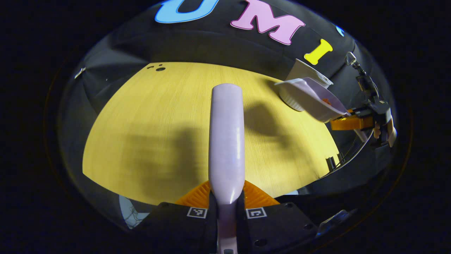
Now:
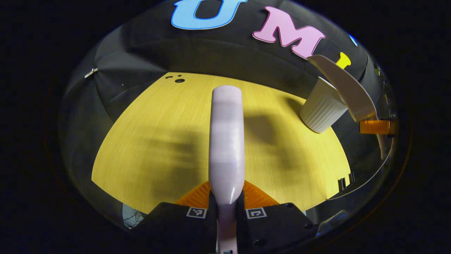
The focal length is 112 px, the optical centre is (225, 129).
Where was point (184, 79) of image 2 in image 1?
[164, 68]
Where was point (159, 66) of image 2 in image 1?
[142, 58]
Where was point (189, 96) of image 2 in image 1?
[169, 81]
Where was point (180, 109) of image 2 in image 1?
[160, 94]
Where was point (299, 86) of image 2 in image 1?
[277, 69]
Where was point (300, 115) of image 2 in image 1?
[279, 94]
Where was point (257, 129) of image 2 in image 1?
hidden
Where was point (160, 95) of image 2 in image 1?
[143, 83]
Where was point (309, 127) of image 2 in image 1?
[289, 105]
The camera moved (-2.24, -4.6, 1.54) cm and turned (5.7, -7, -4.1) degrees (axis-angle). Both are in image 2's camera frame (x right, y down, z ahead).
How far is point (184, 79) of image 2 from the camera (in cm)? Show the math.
Match in image 1: (164, 68)
Lens distortion: too large to triangulate
Depth by eye ≈ 53.4 cm
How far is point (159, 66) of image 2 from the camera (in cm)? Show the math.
Match in image 1: (142, 58)
Lens distortion: too large to triangulate
Depth by eye ≈ 51.4 cm
